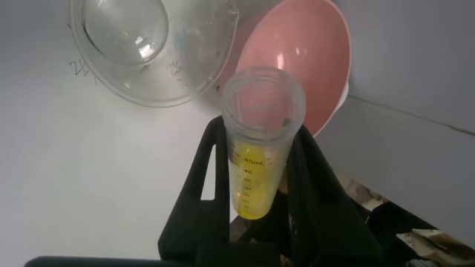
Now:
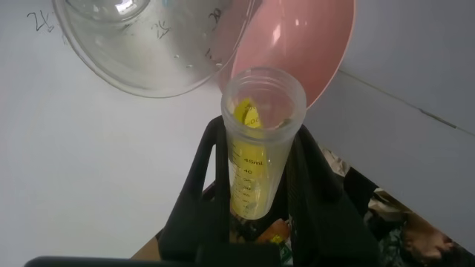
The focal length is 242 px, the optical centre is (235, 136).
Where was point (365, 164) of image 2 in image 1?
[405, 194]
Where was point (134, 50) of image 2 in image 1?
[152, 86]
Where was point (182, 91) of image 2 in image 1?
[197, 122]
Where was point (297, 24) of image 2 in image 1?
[297, 52]
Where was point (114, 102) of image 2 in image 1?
[136, 133]
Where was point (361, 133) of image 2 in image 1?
[392, 159]
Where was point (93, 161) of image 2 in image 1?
[118, 189]
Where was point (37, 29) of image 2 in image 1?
[76, 74]
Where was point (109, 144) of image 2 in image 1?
[132, 173]
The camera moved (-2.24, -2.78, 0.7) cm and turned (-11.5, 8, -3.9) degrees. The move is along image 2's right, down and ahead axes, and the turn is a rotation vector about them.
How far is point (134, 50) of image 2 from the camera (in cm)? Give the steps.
Same point in image 1: (152, 86)
Lens distortion: small
Without the rotation = (152, 86) rotated by (11.5, -8, 3.9) degrees = (110, 20)
Disparity in y = 20 - 50 = -30 px
Pixels from centre = 20 - 136 = -116 px
Depth = (focal length * move down - pixels from centre * move ahead) / disparity = (242 * (-2.78) - (-116) * 0.7) / (-30) = (-672.76 - (-81.2)) / (-30) = -591.56 / (-30) = 19.7 cm
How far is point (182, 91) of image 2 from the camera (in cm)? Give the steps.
Same point in image 1: (197, 122)
Lens distortion: small
Without the rotation = (197, 122) rotated by (11.5, -8, 3.9) degrees = (162, 67)
Disparity in y = 67 - 91 = -24 px
Pixels from centre = 67 - 136 = -69 px
Depth = (focal length * move down - pixels from centre * move ahead) / disparity = (242 * (-2.78) - (-69) * 0.7) / (-24) = (-672.76 - (-48.3)) / (-24) = -624.46 / (-24) = 26.0 cm
